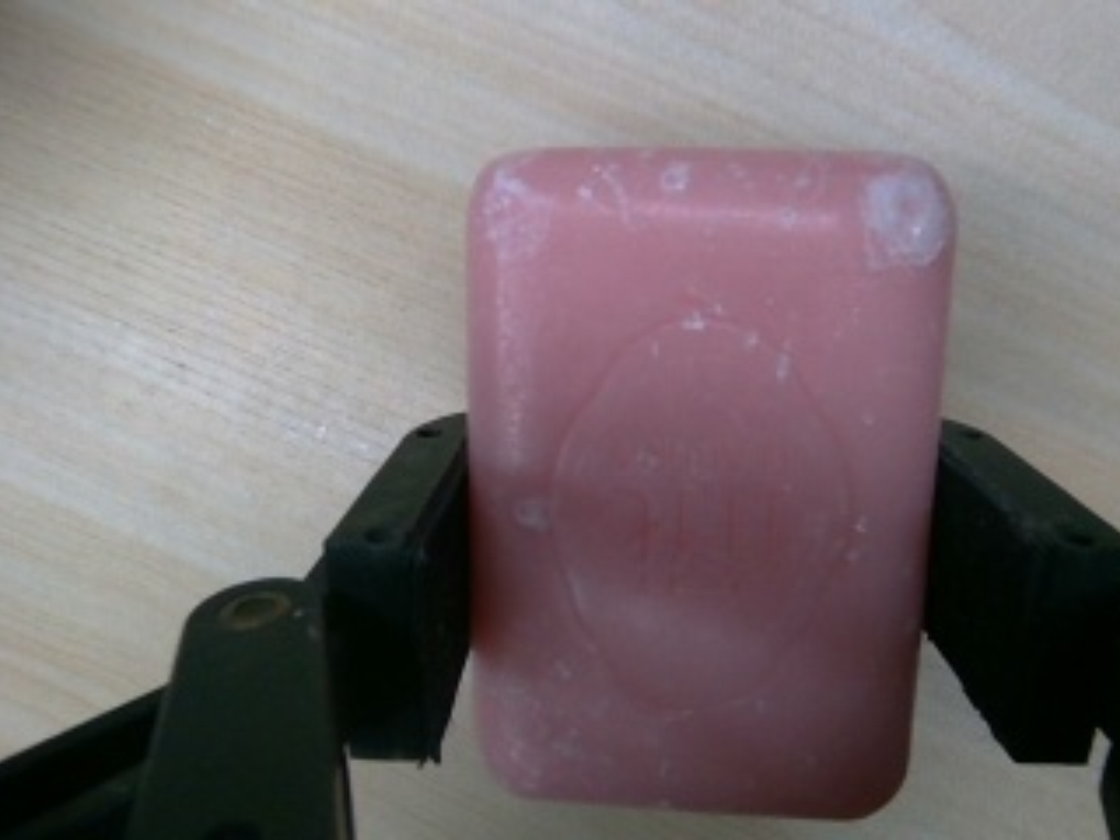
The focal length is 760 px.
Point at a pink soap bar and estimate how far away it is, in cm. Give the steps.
Pixel: (708, 288)
Edges: (475, 472), (933, 489)
Span in pixels = √((933 − 475)² + (489 − 472)²) = 458 px
Real span ≈ 4.9 cm
Depth = focal length × real span ÷ span in pixels = 760 × 4.9 ÷ 458 = 8.1 cm
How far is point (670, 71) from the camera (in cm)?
12.1
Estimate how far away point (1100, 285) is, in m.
0.120
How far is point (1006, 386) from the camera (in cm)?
12.4
